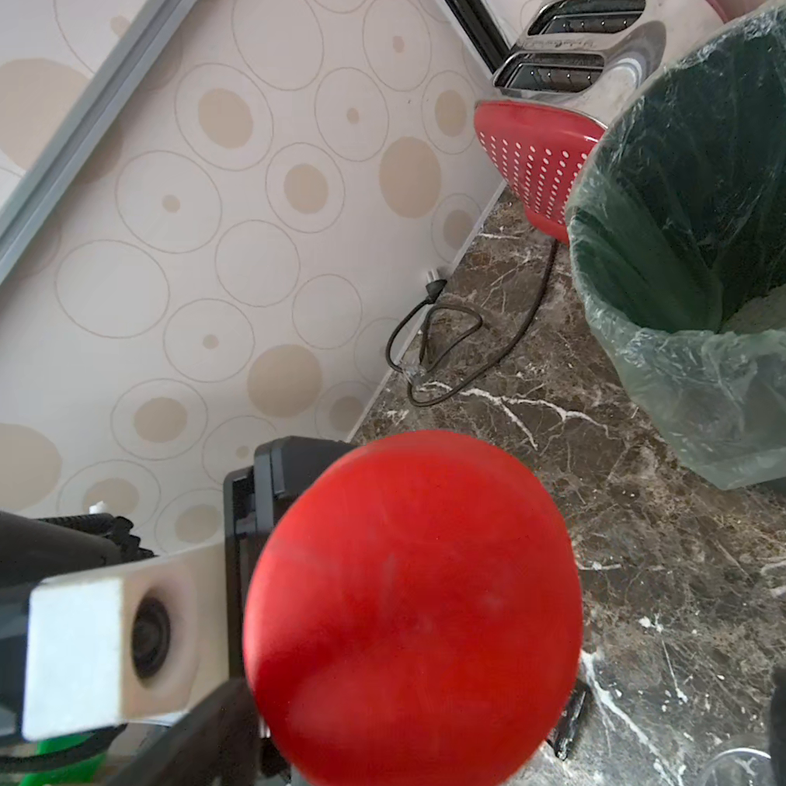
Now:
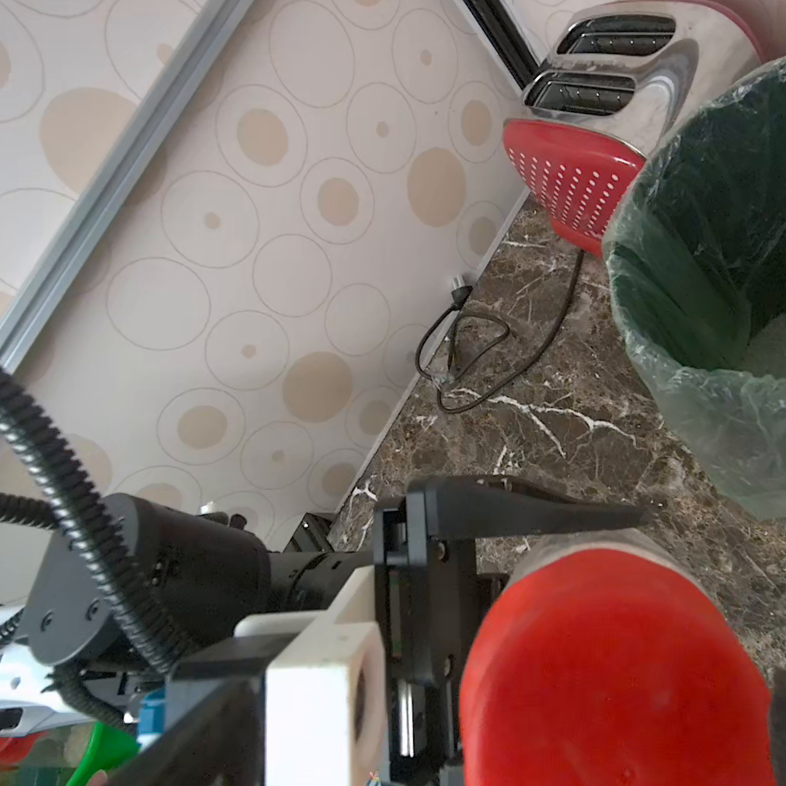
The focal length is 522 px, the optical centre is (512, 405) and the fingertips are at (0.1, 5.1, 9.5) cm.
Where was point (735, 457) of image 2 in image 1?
[695, 423]
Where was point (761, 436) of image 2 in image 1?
[722, 398]
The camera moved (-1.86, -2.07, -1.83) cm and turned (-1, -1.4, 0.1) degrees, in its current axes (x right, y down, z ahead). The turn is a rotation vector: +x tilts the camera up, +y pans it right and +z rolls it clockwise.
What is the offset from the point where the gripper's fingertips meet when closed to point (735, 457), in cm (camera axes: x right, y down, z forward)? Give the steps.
Match in image 1: (695, 423)
Lens distortion: small
Corrected for the turn = (695, 423) rotated by (1, 1.4, -0.1) degrees = (709, 414)
Shift in y = 414 - 457 = -43 px
Pixels from centre = 414 - 405 = 9 px
Depth = (focal length * move down - pixels from centre * move ahead) / shift = (522 * (-2.07) - 9 * (-1.83)) / (-43) = (-1080.54 - (-16.47)) / (-43) = -1064.07 / (-43) = 24.7 cm
Right of the camera ~ 10.5 cm
Down from the camera ~ 2.3 cm
Offset = (right, down, depth) - fingertips = (10.5, 2.3, 24.7) - (0.1, 5.1, 9.5) = (10.4, -2.8, 15.2) cm
Between the fingers? no
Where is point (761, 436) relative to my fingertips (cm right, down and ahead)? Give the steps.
Match in image 1: (722, 398)
Lens distortion: small
Corrected for the turn = (722, 398) rotated by (1, 1.4, -0.1) degrees = (737, 388)
Shift in y = 388 - 436 = -48 px
Pixels from centre = 388 - 405 = -17 px
Depth = (focal length * move down - pixels from centre * move ahead) / shift = (522 * (-2.07) - (-17) * (-1.83)) / (-48) = (-1080.54 - 31.11) / (-48) = -1111.65 / (-48) = 23.2 cm
Right of the camera = (x - centre x) * depth / focal length = (761 - 512) * 23.2 / 522 = 11.1 cm
Down from the camera = (y - centre y) * depth / focal length = (436 - 405) * 23.2 / 522 = 1.4 cm
Offset = (right, down, depth) - fingertips = (11.1, 1.4, 23.2) - (0.1, 5.1, 9.5) = (11.0, -3.7, 13.7) cm
Between the fingers? no
